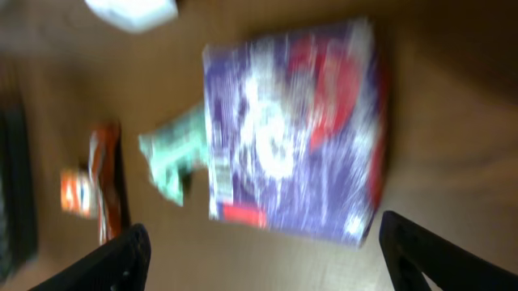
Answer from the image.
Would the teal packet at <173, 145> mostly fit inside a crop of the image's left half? yes
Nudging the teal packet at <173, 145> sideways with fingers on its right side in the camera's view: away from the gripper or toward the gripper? away from the gripper
